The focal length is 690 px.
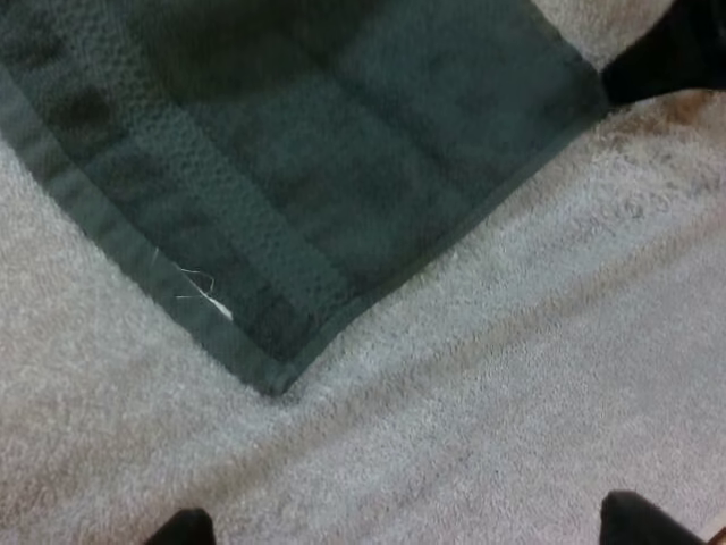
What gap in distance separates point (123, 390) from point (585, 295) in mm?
207

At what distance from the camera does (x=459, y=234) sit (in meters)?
0.312

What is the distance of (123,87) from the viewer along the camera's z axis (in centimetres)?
27.1

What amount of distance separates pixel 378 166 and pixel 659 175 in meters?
0.153

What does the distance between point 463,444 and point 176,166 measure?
16.3 centimetres

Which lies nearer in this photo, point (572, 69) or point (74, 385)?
point (74, 385)

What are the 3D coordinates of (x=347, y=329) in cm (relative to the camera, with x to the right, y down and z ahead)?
(-1.2, 1.9, 28.4)

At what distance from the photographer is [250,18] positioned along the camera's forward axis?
0.961 feet

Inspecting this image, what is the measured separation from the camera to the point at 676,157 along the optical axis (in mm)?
363

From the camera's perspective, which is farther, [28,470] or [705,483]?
[705,483]

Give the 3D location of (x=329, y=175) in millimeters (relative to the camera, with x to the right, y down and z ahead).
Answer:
(-20, -47, 297)

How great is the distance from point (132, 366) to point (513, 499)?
164 mm

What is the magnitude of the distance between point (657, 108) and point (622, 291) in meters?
0.104

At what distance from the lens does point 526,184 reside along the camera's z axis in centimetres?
32.8

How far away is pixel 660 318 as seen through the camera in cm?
33.8

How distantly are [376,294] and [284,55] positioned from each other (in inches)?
4.36

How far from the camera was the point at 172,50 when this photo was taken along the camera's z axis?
0.915 ft

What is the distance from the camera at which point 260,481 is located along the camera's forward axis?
26.0 centimetres

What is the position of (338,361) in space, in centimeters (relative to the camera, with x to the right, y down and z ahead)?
(-1.6, 3.1, 28.0)

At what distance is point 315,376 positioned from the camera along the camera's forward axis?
276 mm

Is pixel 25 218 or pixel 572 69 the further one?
pixel 572 69
